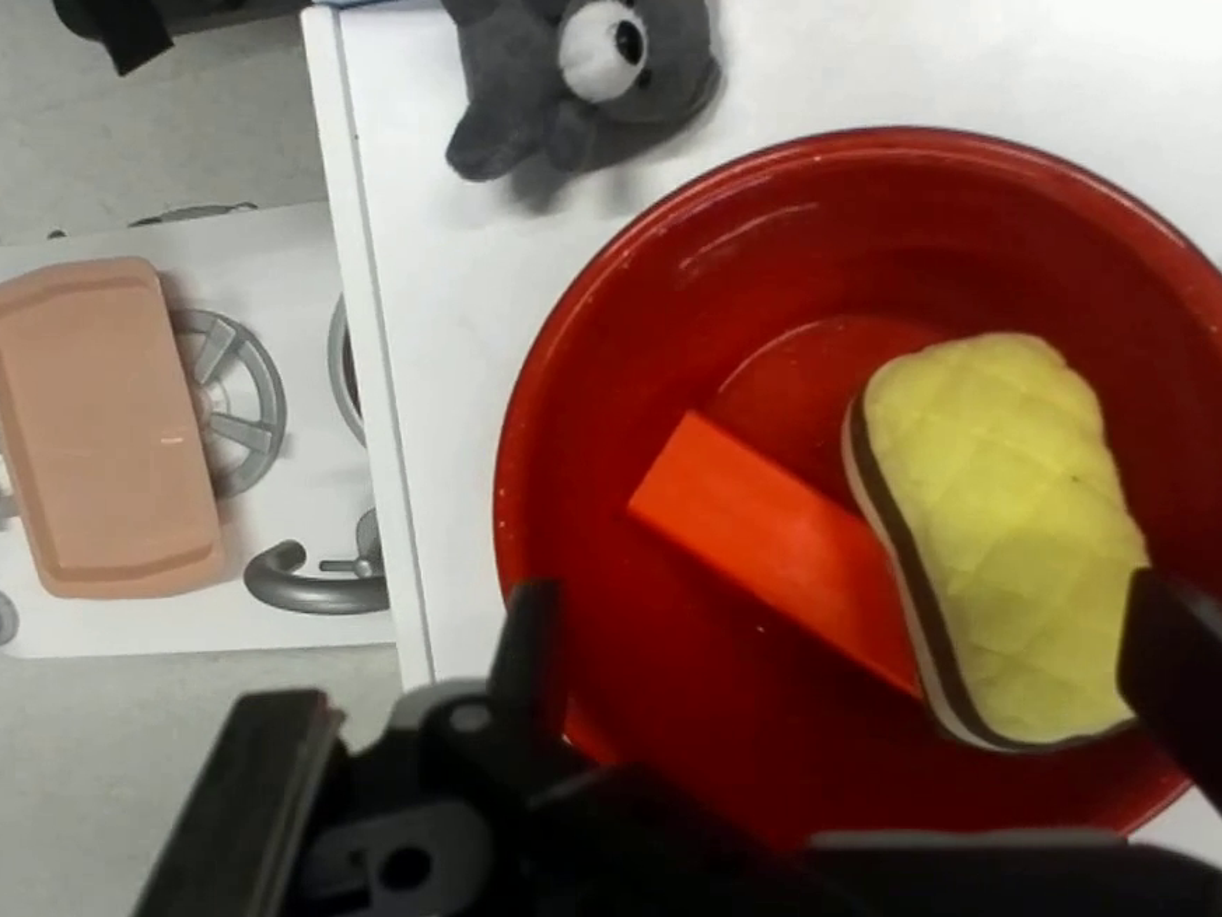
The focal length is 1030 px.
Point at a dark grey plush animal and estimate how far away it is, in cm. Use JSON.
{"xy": [588, 84], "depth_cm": 21.6}
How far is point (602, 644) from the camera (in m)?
0.242
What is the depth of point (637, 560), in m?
0.254
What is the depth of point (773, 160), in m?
0.202
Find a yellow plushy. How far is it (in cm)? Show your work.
Location: (1008, 520)
Opposite edges: (940, 343), (1075, 744)
Size in the image = sqrt((1075 - 940)**2 + (744 - 343)**2) = 423 px
Physical size ~ 8.5 cm
Distance = focal length * physical size / size in the image = 1030 * 8.5 / 423 = 20.7 cm
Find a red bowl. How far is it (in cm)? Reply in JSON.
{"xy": [666, 324], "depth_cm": 23.6}
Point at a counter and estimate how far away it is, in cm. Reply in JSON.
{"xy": [294, 252], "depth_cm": 67.7}
